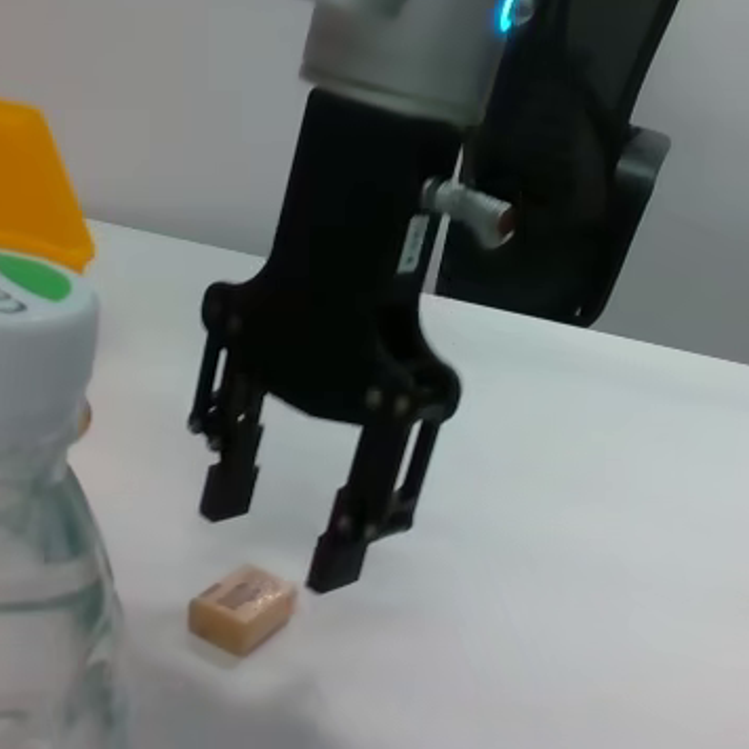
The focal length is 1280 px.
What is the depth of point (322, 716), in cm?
38.7
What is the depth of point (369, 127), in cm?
32.9
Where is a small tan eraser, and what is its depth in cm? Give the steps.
Position in the image: (240, 611)
Endpoints: (205, 639), (280, 581)
Span in pixels = √((280 - 205)² + (639 - 581)²) = 95 px
Actual span ≈ 3.2 cm
Depth = focal length × actual span / span in pixels = 1280 × 3.2 / 95 = 43.1 cm
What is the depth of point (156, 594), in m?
0.433
